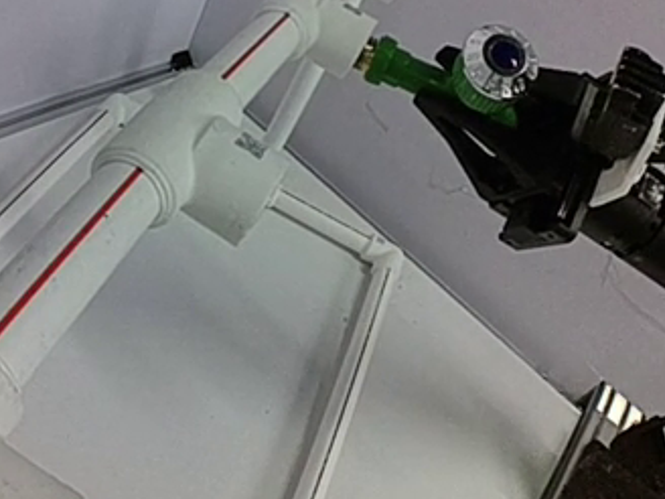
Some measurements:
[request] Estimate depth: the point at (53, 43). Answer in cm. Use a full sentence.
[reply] The point at (53, 43) sits 73.9 centimeters from the camera.
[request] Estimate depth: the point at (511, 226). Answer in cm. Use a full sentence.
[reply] The point at (511, 226) sits 37.7 centimeters from the camera.
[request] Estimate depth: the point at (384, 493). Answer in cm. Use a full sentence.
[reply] The point at (384, 493) sits 64.3 centimeters from the camera.
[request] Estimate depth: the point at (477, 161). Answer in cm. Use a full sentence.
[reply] The point at (477, 161) sits 37.5 centimeters from the camera.
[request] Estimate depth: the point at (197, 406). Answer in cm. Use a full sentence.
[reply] The point at (197, 406) sits 61.8 centimeters from the camera.
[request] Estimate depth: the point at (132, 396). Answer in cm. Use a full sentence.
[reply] The point at (132, 396) sits 59.3 centimeters from the camera.
